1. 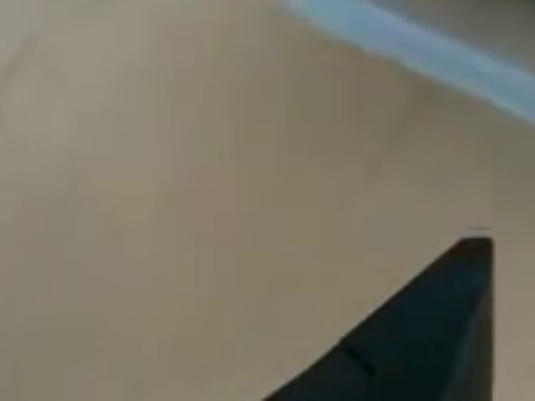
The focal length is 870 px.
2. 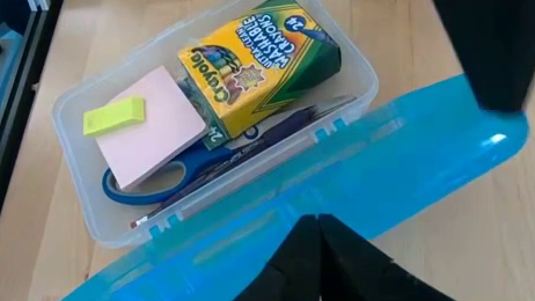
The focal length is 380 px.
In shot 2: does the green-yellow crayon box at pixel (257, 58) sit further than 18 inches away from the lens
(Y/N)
N

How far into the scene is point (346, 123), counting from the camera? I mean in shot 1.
5 inches

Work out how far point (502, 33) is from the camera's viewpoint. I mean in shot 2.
3 inches

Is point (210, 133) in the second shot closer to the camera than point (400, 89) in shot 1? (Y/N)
N

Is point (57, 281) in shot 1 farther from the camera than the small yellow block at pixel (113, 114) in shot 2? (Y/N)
N

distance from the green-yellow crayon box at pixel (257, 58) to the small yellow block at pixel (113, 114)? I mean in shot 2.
4 inches

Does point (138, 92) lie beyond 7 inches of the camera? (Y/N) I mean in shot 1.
N

